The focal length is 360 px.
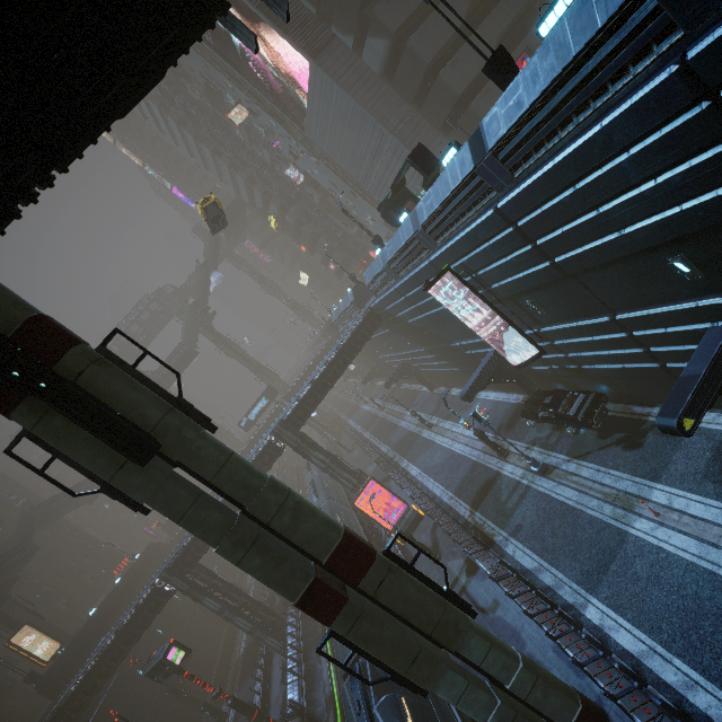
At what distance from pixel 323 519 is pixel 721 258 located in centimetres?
1227

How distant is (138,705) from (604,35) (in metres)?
50.3

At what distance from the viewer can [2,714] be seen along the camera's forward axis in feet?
111

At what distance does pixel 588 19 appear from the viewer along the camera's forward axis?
750 cm

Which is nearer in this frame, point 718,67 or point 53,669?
point 718,67

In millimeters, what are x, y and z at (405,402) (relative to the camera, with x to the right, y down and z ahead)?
(5655, 5225, 45812)

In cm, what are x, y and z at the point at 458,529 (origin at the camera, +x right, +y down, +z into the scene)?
(574, 991, 2122)

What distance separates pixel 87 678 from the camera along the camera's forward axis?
25.9m

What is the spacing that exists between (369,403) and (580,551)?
153 feet

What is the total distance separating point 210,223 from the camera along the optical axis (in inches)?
1078

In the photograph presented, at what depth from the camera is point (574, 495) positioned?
1688 centimetres

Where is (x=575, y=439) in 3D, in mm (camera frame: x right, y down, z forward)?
(11339, 4137, 19047)

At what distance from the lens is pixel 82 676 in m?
25.9

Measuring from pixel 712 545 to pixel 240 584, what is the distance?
2248 inches

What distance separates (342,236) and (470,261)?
3684cm

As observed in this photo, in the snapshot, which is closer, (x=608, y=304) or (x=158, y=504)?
(x=158, y=504)

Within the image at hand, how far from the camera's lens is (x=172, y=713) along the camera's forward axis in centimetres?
3259

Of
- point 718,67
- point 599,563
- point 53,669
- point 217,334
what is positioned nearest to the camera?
point 718,67

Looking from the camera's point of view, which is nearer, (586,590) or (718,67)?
(718,67)

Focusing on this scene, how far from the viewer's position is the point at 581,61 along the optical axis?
794 centimetres

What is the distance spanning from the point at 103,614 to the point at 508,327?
4777 centimetres

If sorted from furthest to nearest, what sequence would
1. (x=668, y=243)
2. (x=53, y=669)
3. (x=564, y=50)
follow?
(x=53, y=669) > (x=668, y=243) > (x=564, y=50)

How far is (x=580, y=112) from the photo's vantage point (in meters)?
8.92
